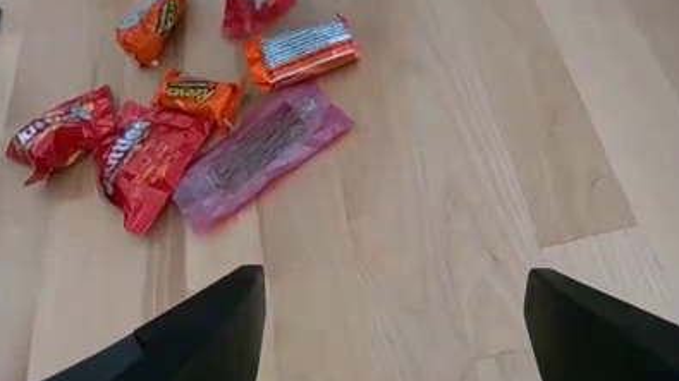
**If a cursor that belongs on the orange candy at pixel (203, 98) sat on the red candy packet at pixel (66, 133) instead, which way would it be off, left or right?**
left

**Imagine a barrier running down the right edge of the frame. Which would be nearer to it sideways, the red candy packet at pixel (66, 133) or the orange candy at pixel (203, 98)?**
the orange candy

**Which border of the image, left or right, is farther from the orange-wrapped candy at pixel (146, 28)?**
right

